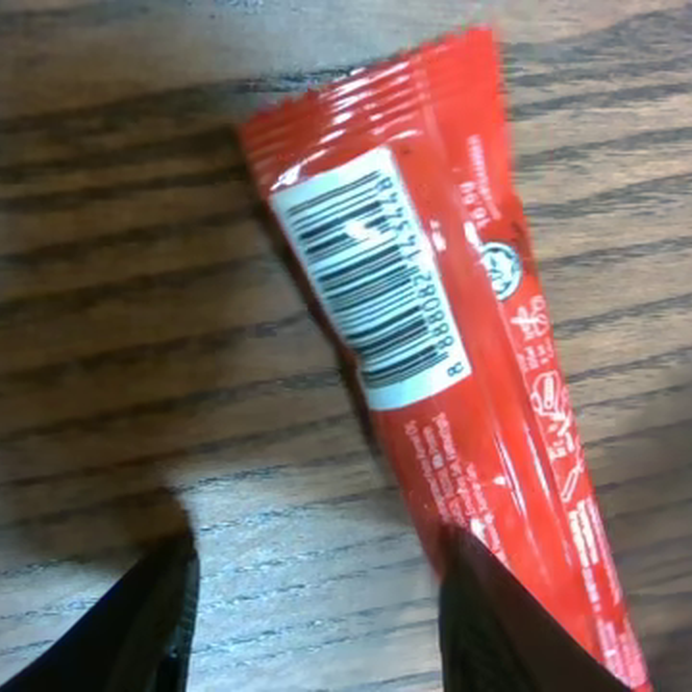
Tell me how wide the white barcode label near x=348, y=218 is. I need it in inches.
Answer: I'd say 0.6 in.
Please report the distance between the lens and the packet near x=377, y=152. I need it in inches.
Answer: I'd estimate 3.1 in.
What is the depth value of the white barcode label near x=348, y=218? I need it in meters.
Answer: It's roughly 0.080 m from the lens.
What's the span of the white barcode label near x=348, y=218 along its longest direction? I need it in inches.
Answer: I make the white barcode label near x=348, y=218 about 1.3 in.
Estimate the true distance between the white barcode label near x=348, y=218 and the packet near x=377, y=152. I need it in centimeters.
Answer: It comes to 0.9 cm.
